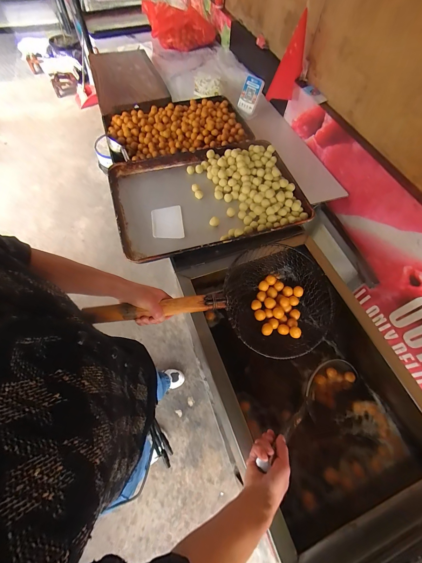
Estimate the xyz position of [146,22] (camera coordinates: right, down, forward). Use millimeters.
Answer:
(-432, -1738, 1657)

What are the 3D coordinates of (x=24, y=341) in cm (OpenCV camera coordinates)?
(-14.6, 4.7, 19.3)

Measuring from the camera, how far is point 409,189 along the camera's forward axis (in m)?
0.79

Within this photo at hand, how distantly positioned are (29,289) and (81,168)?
2.39m

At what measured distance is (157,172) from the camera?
915 mm

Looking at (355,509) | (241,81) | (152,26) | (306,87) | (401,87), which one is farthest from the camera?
(152,26)

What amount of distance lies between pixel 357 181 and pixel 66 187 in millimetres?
2172

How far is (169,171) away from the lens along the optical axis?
3.022 feet

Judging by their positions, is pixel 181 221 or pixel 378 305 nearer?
pixel 181 221

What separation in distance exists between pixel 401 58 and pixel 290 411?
43.62 inches

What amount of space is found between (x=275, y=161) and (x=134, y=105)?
2.455 feet

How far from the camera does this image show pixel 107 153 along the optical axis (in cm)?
200.9

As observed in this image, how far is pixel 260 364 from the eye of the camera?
0.73m

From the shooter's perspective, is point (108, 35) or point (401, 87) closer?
point (401, 87)

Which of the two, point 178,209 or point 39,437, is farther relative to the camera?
point 178,209

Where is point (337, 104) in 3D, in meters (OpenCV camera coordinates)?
(0.518, -0.724, 1.011)

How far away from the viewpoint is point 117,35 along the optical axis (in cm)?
166.1

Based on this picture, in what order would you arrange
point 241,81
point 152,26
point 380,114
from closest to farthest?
point 380,114, point 241,81, point 152,26

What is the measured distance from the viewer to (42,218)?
1937 millimetres

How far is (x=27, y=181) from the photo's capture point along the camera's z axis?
212.7cm

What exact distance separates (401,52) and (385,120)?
0.583ft

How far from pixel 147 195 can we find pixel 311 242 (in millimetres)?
576

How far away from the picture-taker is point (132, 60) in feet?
4.65
